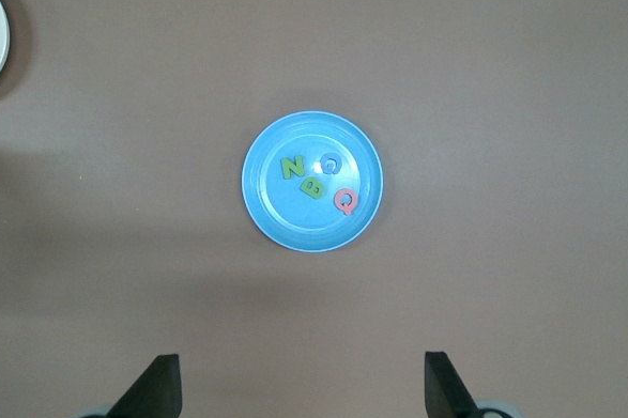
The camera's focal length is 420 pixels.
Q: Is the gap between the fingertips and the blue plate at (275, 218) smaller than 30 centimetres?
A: No
